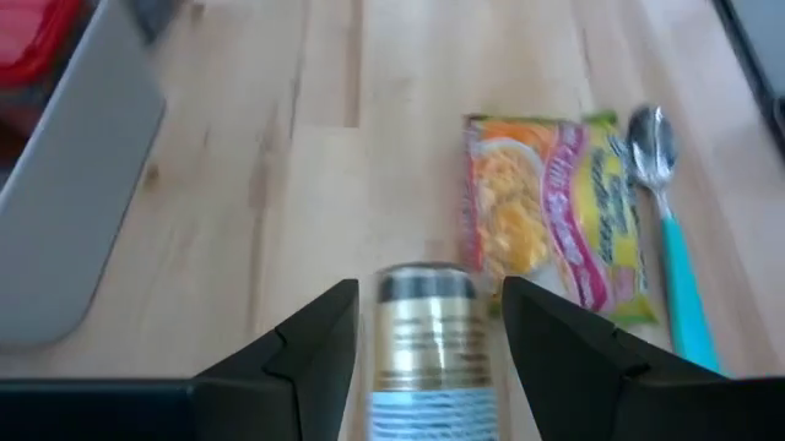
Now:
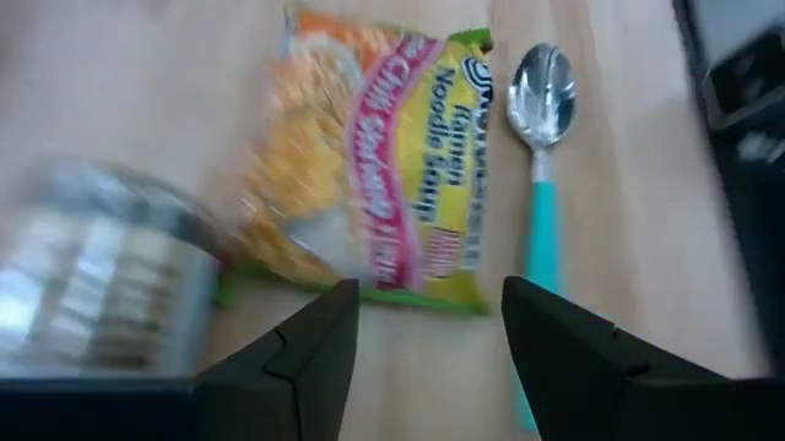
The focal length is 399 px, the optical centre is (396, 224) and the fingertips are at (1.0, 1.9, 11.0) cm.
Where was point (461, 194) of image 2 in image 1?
[628, 240]
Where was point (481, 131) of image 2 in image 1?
[629, 190]
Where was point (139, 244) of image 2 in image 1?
[454, 306]
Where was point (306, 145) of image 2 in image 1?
[518, 221]
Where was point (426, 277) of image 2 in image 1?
[616, 303]
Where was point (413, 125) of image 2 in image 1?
[585, 195]
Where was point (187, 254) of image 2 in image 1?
[477, 307]
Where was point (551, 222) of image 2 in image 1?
[682, 249]
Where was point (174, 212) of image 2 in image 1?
[463, 281]
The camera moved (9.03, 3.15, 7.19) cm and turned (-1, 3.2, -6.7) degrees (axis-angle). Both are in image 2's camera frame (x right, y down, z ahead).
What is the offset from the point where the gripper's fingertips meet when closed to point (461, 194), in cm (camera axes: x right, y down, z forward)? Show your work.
Same point in image 1: (628, 240)
Lens distortion: small
Corrected for the turn = (628, 240) rotated by (1, -3.2, 6.7) degrees = (596, 258)
Parallax in x = 596 − 461 = 135 px
Pixels from centre = 596 − 396 = 200 px
Depth = (focal length × move right − pixels from centre × move ahead) / parallax = (399 × 9.03 − 200 × 7.19) / 135 = (3602.97 − 1438) / 135 = 2164.97 / 135 = 16.0 cm
Right of the camera = (x − centre x) × depth / focal length = (461 − 396) × 16.0 / 399 = 2.6 cm
Down from the camera = (y − centre y) × depth / focal length = (194 − 224) × 16.0 / 399 = -1.2 cm
Offset = (right, down, depth) − fingertips = (2.6, -1.2, 16.0) − (1.0, 1.9, 11.0) = (1.6, -3.1, 5.0) cm
Between the fingers? no
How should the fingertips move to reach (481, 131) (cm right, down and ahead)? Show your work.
Same point in image 1: (629, 190)
Lens distortion: small
Corrected for the turn = (629, 190) rotated by (1, -3.2, 6.7) degrees = (603, 209)
Parallax in x = 603 − 481 = 122 px
Pixels from centre = 603 − 396 = 207 px
Depth = (focal length × move right − pixels from centre × move ahead) / parallax = (399 × 9.03 − 207 × 7.19) / 122 = (3602.97 − 1488.33) / 122 = 2114.64 / 122 = 17.3 cm
Right of the camera = (x − centre x) × depth / focal length = (481 − 396) × 17.3 / 399 = 3.7 cm
Down from the camera = (y − centre y) × depth / focal length = (131 − 224) × 17.3 / 399 = -4.0 cm
Offset = (right, down, depth) − fingertips = (3.7, -4.0, 17.3) − (1.0, 1.9, 11.0) = (2.7, -5.9, 6.3) cm
Between the fingers? no
